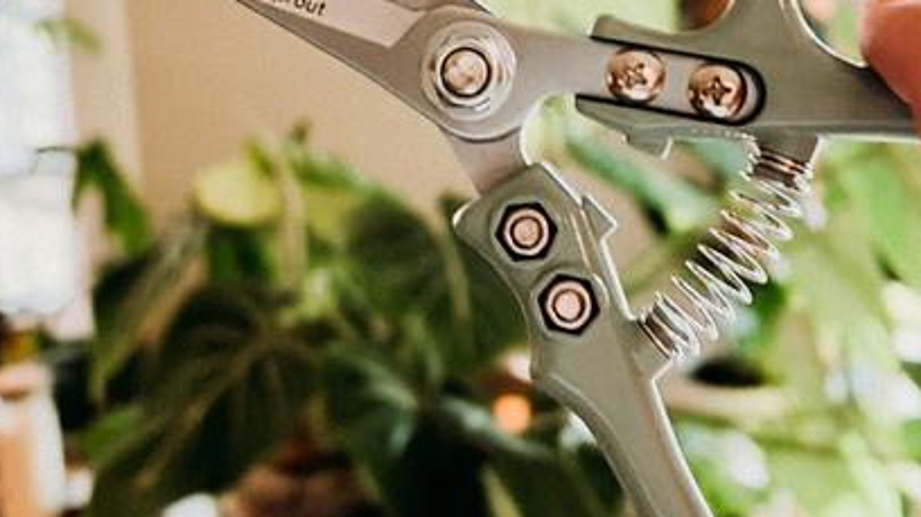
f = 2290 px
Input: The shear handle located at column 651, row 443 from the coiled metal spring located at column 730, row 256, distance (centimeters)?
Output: approx. 3 cm
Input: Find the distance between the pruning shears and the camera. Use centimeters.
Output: approx. 32 cm
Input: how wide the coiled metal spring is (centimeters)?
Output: approx. 1 cm
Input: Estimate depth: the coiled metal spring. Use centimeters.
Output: approx. 31 cm
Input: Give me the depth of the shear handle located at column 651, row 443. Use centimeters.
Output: approx. 31 cm
